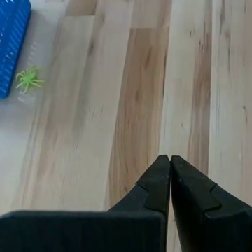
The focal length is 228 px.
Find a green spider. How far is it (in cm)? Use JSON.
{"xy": [29, 78], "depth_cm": 24.7}
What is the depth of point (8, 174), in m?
0.219
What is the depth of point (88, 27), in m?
0.258
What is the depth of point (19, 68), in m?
0.254
